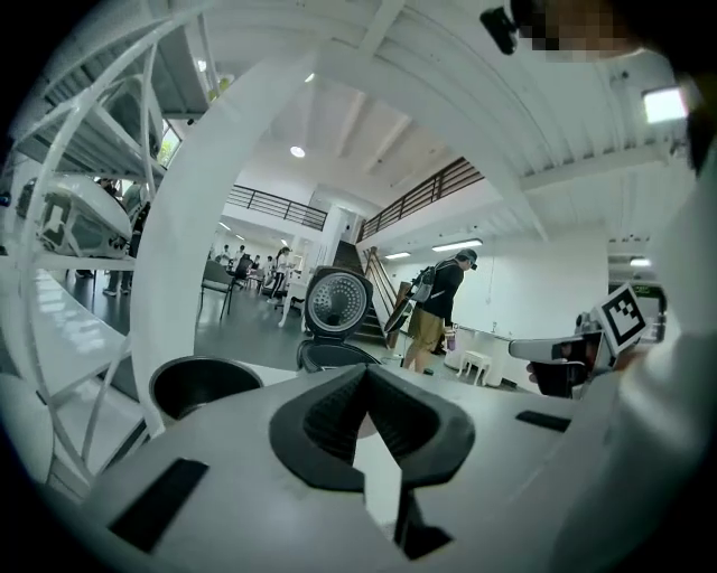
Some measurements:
The distance between the lens and the point at (249, 216) is 4.85 m.
The direct distance between the point at (290, 344) and the point at (477, 289) works out to 3.38 m.
Along the camera's viewing axis, the point at (300, 317) is 3.42 m out.
The range from the camera to the point at (220, 354) is 1.31 m.
Along the viewing axis, the point at (227, 213) lies beyond the point at (290, 344) by 2.44 m.
The straight-line distance between the point at (220, 354) and the point at (459, 243) is 3.98 m.
